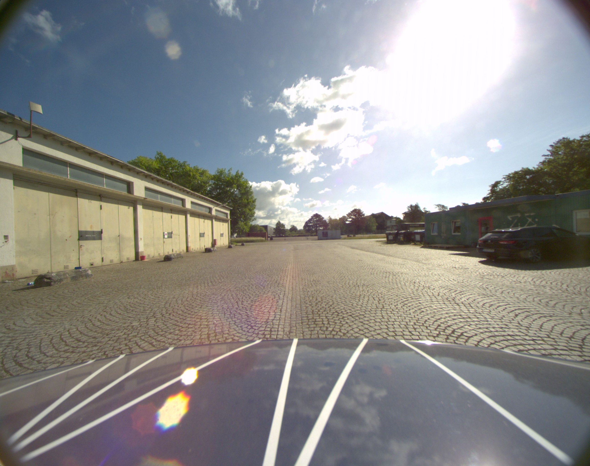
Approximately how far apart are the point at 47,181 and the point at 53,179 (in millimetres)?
204

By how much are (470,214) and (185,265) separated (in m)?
19.7

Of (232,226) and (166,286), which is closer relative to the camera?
(166,286)

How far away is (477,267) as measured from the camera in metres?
8.28

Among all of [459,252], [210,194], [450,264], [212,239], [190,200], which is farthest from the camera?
[210,194]

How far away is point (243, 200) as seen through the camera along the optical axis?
34.0 m

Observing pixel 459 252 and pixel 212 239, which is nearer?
pixel 459 252

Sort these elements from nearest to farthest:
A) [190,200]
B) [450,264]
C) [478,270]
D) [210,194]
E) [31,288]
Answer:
[31,288] < [478,270] < [450,264] < [190,200] < [210,194]

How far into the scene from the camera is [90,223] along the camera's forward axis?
9947 mm

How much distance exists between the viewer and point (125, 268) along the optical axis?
10.9 metres

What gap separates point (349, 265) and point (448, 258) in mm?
5785

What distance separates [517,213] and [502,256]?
6.36 m

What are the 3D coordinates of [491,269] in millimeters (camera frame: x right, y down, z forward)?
(7545, 1298, 7992)

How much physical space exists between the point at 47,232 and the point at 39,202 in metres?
1.16

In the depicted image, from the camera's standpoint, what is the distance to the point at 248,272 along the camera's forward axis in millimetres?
9030

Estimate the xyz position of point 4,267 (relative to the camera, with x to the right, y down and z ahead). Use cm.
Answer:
(-970, 108, 688)

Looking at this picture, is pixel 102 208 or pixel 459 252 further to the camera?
pixel 459 252

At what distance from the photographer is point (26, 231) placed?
24.9 feet

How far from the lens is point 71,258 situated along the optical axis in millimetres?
9055

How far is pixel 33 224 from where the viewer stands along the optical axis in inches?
307

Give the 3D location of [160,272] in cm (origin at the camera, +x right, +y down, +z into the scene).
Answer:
(-602, 166, 920)

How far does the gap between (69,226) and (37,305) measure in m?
5.86

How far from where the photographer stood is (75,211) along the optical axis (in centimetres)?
929
